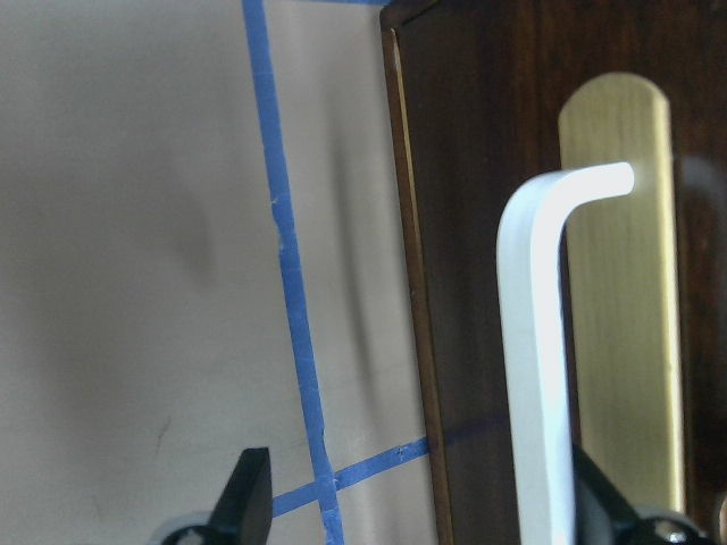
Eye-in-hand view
### At which pixel can you see a brass plate, and how far away, in cm? Return JSON.
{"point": [618, 284], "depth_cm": 14.8}

### Estimate the distance between the camera and the point at <565, 295>. Use cm. Return JSON.
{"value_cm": 16.1}

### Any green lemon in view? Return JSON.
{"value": false}

### From the camera, how far is the point at <345, 232> in cm? Return JSON.
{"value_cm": 26.6}

